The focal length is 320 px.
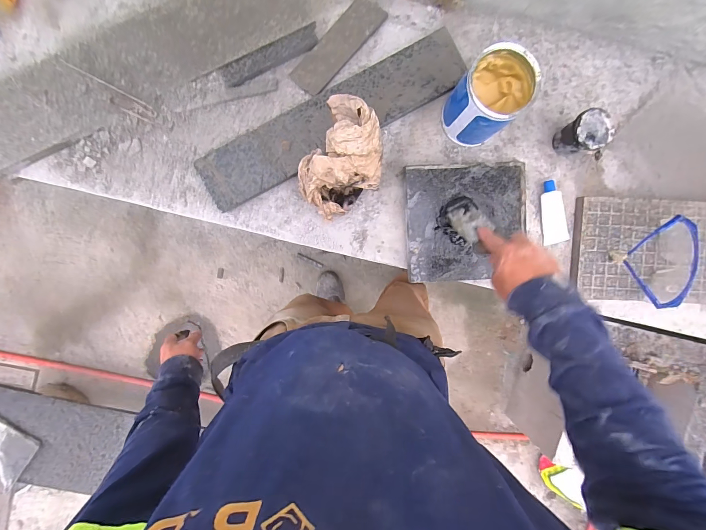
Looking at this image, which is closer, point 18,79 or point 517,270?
point 517,270

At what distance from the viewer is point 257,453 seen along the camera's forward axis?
8.96 inches

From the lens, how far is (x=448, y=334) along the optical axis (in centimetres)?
134.0

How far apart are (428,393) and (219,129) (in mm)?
512

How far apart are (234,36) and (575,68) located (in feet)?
1.88

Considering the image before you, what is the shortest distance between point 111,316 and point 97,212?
1.280 ft

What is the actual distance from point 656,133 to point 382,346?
62.8cm

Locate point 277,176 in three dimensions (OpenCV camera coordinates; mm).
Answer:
(-123, -144, 529)

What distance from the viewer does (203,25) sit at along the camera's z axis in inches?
19.96

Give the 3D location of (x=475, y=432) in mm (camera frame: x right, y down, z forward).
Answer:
(514, 702, 1359)

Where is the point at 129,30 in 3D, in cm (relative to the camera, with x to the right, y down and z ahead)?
(-34.9, -36.7, 50.7)

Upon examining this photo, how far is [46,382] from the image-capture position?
121.4 cm

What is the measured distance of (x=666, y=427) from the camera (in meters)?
0.29

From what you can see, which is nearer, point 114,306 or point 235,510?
point 235,510

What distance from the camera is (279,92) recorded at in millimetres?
544

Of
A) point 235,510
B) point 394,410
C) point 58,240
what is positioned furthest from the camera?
point 58,240

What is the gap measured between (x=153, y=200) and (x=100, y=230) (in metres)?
0.90

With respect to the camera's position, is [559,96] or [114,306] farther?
[114,306]

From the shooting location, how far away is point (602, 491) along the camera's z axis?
0.990 ft

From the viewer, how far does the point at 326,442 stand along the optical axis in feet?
0.77

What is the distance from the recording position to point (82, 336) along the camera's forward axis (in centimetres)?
123.4

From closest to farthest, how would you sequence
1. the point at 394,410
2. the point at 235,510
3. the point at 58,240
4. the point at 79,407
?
the point at 235,510
the point at 394,410
the point at 79,407
the point at 58,240

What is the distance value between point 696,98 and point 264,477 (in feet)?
2.86
